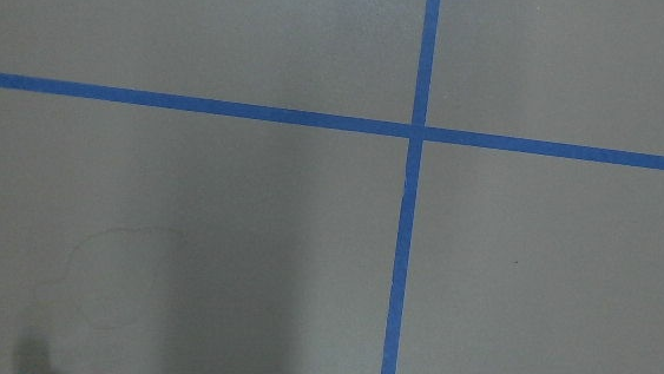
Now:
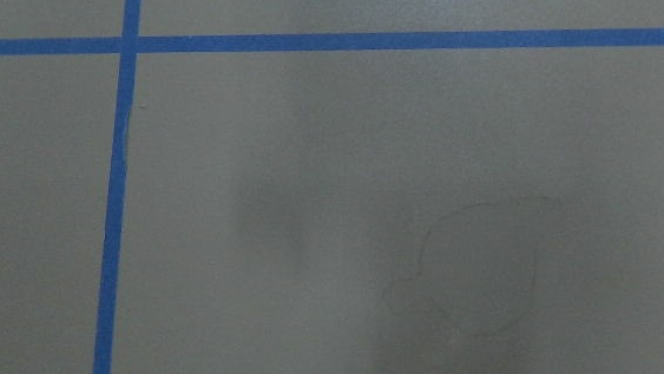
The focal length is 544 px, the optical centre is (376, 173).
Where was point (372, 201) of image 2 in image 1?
[35, 217]
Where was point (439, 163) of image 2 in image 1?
[93, 193]
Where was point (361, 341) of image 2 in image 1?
[10, 325]
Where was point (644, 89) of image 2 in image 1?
[259, 155]
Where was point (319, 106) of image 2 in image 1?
[3, 136]
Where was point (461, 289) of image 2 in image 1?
[94, 293]
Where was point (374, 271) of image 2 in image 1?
[28, 272]
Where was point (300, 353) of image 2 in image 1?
out of view
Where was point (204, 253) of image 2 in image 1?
out of view
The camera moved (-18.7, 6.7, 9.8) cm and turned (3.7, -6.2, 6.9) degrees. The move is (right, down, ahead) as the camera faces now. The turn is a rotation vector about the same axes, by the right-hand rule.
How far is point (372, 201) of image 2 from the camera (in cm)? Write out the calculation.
In image 1: (35, 217)
Lens distortion: small
With the camera's turn undone = (35, 217) rotated by (-3.7, 6.2, -6.9) degrees = (118, 284)
Shift in x = 118 - 372 = -254 px
Pixels from centre = 118 - 376 = -258 px
Depth = (focal length * move right - pixels from centre * move ahead) / shift = (544 * (-18.7) - (-258) * 9.8) / (-254) = (-10172.8 - (-2528.4)) / (-254) = -7644.4 / (-254) = 30.1 cm
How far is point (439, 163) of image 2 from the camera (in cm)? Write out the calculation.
In image 1: (93, 193)
Lens distortion: small
With the camera's turn undone = (93, 193) rotated by (-3.7, 6.2, -6.9) degrees = (169, 256)
Shift in x = 169 - 439 = -270 px
Pixels from centre = 169 - 376 = -207 px
Depth = (focal length * move right - pixels from centre * move ahead) / shift = (544 * (-18.7) - (-207) * 9.8) / (-270) = (-10172.8 - (-2028.6)) / (-270) = -8144.2 / (-270) = 30.2 cm
